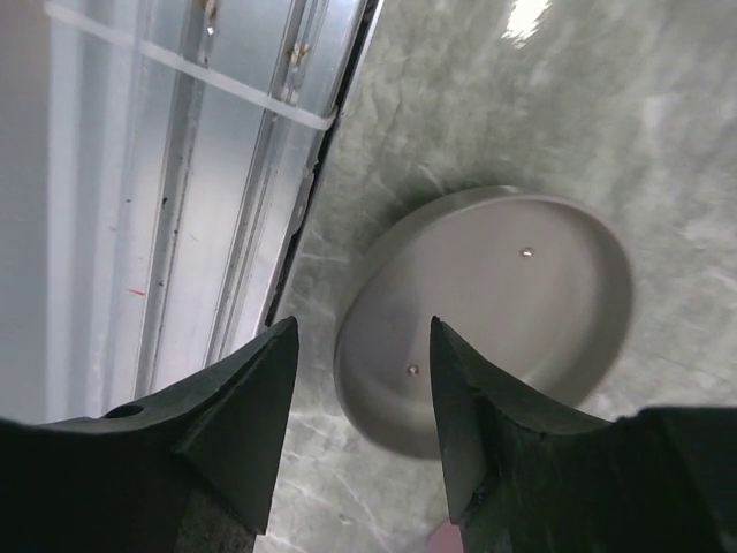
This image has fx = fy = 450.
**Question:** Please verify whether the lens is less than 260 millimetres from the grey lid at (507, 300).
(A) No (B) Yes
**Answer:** (B) Yes

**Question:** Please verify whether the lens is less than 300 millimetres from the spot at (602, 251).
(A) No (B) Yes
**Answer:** (B) Yes

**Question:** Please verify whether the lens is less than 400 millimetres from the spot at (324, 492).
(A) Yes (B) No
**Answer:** (A) Yes

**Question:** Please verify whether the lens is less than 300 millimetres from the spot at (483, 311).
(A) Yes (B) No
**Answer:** (A) Yes

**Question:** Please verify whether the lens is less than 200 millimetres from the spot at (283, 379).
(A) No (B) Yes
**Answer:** (B) Yes

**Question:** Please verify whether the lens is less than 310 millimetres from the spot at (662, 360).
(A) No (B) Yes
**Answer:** (B) Yes

